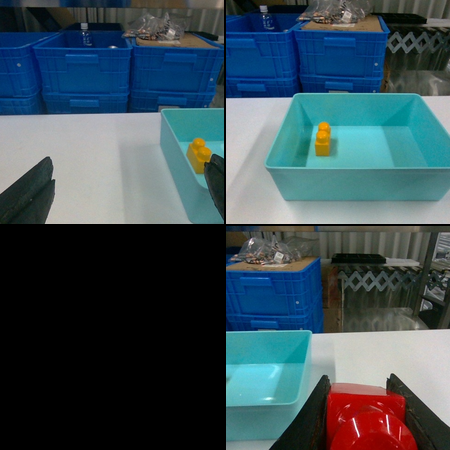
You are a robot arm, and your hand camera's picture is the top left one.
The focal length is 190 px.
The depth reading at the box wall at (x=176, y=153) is 35.7 cm.
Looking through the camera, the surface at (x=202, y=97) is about 69.0 cm away.
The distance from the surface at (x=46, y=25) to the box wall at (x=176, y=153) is 133.9 cm.
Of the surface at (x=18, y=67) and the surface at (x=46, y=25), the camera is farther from the surface at (x=46, y=25).
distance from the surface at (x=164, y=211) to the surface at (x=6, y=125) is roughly 50.7 cm
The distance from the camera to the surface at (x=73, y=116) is 62.9 cm.
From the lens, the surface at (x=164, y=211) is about 33.0 cm away.
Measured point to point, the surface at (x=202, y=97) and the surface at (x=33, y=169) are 71.2 cm apart.
